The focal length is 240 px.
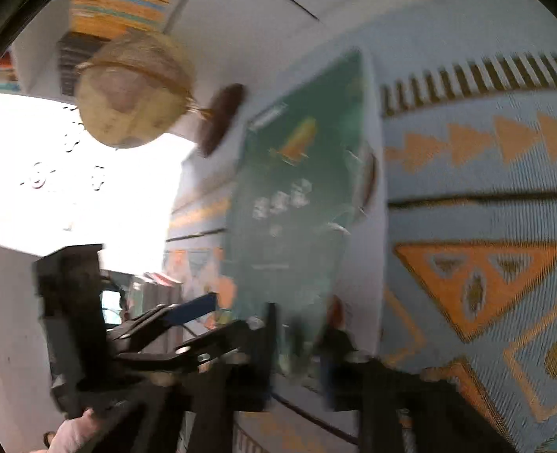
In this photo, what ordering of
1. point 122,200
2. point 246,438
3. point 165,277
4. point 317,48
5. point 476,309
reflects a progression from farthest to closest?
point 122,200
point 165,277
point 317,48
point 246,438
point 476,309

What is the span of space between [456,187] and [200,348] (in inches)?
6.65

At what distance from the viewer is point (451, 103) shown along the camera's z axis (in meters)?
0.09

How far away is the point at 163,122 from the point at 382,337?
1.134 ft

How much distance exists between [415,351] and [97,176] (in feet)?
6.10

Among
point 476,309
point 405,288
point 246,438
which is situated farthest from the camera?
point 246,438

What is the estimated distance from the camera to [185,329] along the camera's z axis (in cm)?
29.9

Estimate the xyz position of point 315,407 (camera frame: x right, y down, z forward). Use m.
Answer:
(0.021, 0.110, 0.116)

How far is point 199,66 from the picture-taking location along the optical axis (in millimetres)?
361

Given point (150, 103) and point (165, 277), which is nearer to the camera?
point (150, 103)

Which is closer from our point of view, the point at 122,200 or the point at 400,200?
the point at 400,200

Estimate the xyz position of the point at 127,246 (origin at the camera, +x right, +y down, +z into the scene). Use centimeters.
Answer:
(-105.0, 11.7, 144.5)

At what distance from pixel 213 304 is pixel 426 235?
19.7 cm

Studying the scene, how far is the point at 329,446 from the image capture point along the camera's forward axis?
98 millimetres

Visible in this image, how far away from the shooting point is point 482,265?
0.07 m

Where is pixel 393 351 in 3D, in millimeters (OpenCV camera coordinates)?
(54, 58, 94)

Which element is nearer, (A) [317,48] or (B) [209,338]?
(B) [209,338]

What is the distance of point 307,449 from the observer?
4.25 inches

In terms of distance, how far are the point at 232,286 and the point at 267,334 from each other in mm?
113

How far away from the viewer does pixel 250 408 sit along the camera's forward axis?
0.06 m

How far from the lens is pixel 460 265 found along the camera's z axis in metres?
0.08

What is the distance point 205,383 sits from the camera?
0.213 feet

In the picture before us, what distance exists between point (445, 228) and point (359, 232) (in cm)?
4.8
